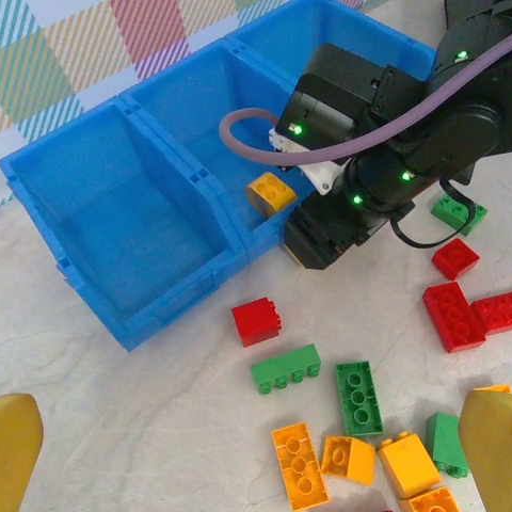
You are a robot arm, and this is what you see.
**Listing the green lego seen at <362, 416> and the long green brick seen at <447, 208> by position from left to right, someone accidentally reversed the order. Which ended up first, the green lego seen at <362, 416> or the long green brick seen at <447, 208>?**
the long green brick

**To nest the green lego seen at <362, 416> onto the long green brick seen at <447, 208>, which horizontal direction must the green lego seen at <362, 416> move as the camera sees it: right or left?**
right

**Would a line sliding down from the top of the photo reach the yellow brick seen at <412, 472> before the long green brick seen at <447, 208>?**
no

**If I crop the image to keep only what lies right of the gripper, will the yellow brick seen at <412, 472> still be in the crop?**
yes

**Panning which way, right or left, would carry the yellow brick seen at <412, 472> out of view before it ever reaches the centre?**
left

